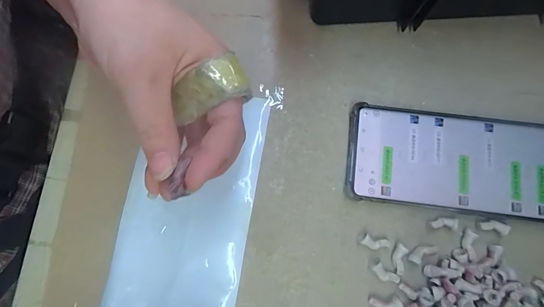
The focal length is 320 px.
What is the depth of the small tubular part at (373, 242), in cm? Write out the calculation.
Edge pixels: (361, 238), (388, 247)
Physical size: about 2.1 cm
Size in pixels = sqrt((388 - 361)^2 + (247 - 238)^2) = 28 px
Depth = focal length * physical size / size in pixels = 320 * 2.1 / 28 = 24.0 cm
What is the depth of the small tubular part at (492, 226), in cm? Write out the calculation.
Edge pixels: (478, 222), (509, 232)
Physical size: about 2.5 cm
Size in pixels = sqrt((509 - 478)^2 + (232 - 222)^2) = 33 px
Depth = focal length * physical size / size in pixels = 320 * 2.5 / 33 = 24.2 cm
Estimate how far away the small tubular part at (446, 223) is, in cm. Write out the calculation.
Edge pixels: (429, 222), (458, 225)
Physical size: about 2.3 cm
Size in pixels = sqrt((458 - 429)^2 + (225 - 222)^2) = 29 px
Depth = focal length * physical size / size in pixels = 320 * 2.3 / 29 = 25.4 cm
